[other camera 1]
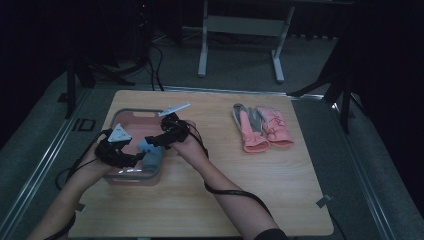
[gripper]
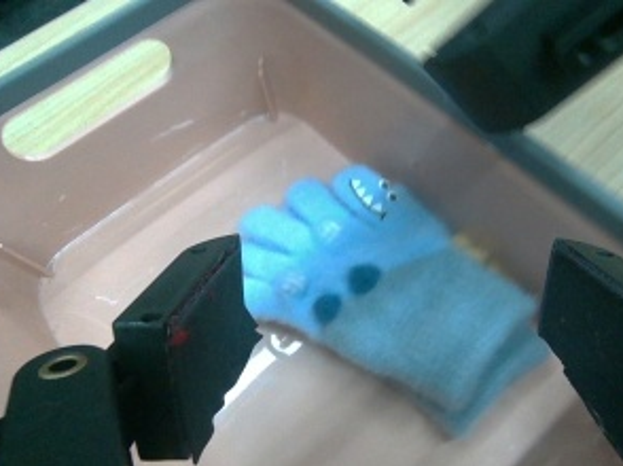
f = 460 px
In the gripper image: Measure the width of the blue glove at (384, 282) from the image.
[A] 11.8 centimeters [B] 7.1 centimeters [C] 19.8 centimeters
B
